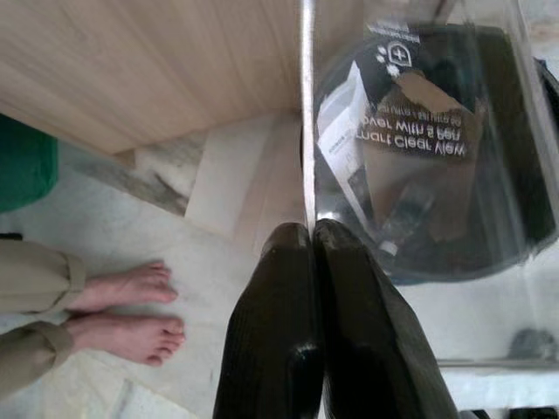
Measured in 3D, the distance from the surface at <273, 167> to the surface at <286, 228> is 63cm.
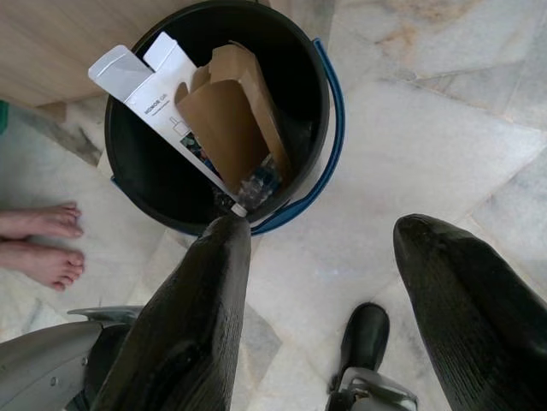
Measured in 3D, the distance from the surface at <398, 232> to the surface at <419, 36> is 67cm.
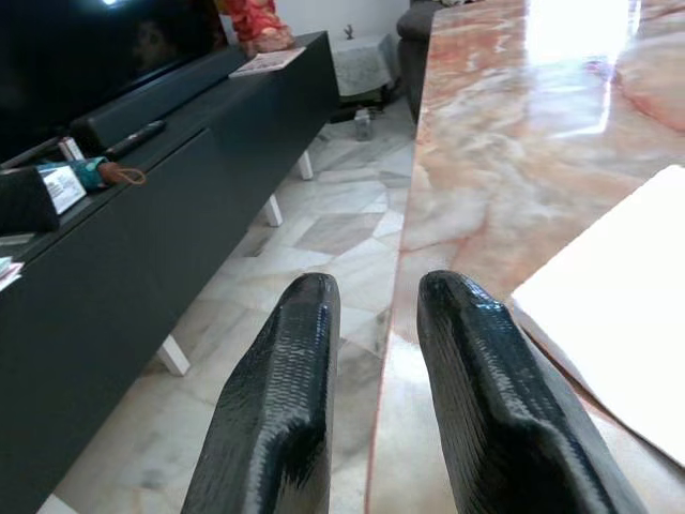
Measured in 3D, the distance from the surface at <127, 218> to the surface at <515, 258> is 81cm.
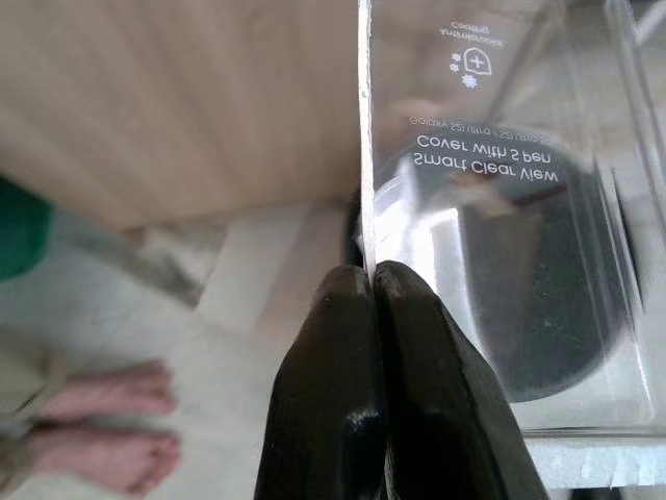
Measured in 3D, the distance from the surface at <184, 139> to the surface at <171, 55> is 14cm.
